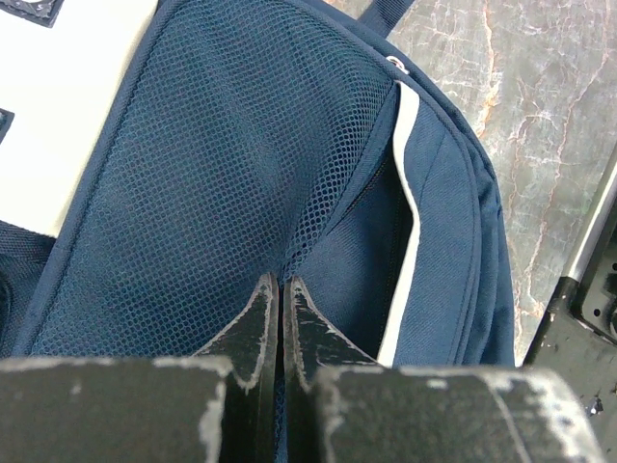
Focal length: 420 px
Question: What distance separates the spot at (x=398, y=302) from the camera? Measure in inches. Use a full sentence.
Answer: The spot at (x=398, y=302) sits 6.3 inches from the camera.

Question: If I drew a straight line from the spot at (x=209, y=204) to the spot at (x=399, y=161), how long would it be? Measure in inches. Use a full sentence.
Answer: The segment joining the spot at (x=209, y=204) and the spot at (x=399, y=161) has a length of 3.1 inches.

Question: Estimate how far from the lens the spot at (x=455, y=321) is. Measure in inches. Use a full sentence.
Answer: From where the picture was taken, the spot at (x=455, y=321) is about 7.6 inches away.

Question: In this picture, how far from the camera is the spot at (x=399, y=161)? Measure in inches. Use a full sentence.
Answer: The camera is separated from the spot at (x=399, y=161) by 6.9 inches.

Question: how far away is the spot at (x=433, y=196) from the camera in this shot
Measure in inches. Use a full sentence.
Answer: The spot at (x=433, y=196) has a depth from the camera of 7.4 inches.

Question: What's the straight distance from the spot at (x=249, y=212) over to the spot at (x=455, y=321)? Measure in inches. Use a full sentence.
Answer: The Euclidean distance from the spot at (x=249, y=212) to the spot at (x=455, y=321) measures 4.2 inches.

